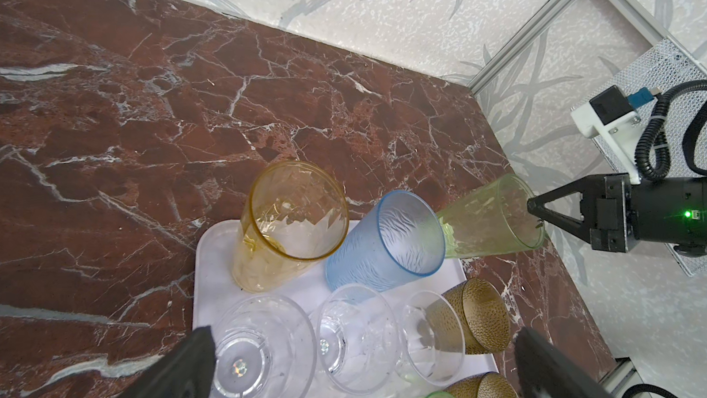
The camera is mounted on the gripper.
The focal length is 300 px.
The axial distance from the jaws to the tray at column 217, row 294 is 16.0 cm.
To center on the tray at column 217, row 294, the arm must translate left.
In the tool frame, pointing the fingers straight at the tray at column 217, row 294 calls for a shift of 14.9 cm left and 14.7 cm down.
